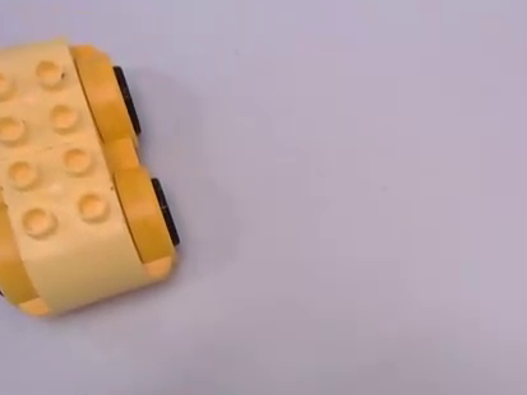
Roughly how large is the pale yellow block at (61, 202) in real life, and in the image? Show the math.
Actual size ≈ 8.7 cm
Opposite edges: (8, 48), (96, 300)
Size in pixels = √((96 - 8)² + (300 - 48)²) = 267 px
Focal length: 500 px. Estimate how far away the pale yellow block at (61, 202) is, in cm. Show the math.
Distance = focal length · actual size / size in pixels = 500 · 8.7 / 267 = 16.3 cm
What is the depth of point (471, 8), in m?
0.261
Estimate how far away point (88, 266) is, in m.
0.159
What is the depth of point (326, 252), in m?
0.212
